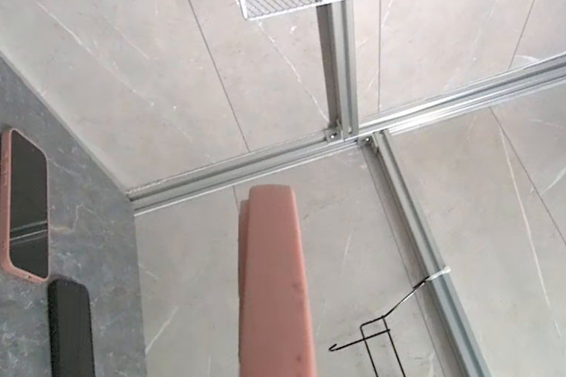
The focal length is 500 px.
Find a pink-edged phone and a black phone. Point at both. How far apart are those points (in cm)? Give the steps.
Pink-edged phone: at (21, 158), depth ~ 54.5 cm
Black phone: at (71, 332), depth ~ 55.6 cm
Gap in the image plane ~ 18.7 cm
Depth gap = 55.6 - 54.5 = 1.1 cm
Total distance = sqrt(gap in the image plane**2 + depth gap**2) = sqrt(18.7**2 + 1.1**2) = 18.7 cm
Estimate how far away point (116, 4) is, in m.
0.61
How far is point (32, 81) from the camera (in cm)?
67.2
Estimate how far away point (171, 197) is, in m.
0.95
